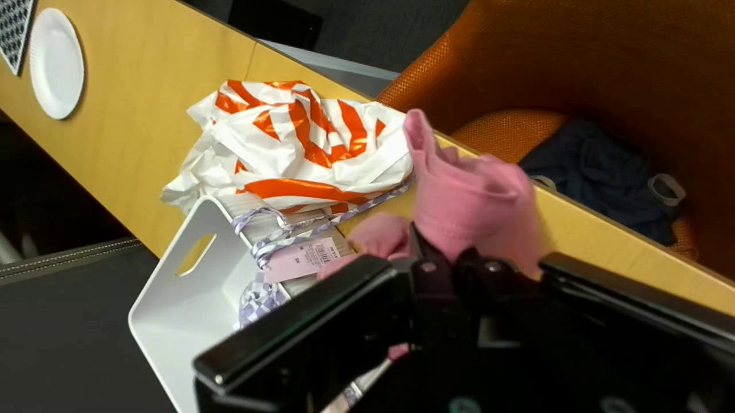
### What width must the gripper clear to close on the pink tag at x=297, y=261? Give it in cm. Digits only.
3.4

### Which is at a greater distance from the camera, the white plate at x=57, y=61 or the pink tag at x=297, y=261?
white plate

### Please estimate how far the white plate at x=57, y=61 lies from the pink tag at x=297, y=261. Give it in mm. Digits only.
802

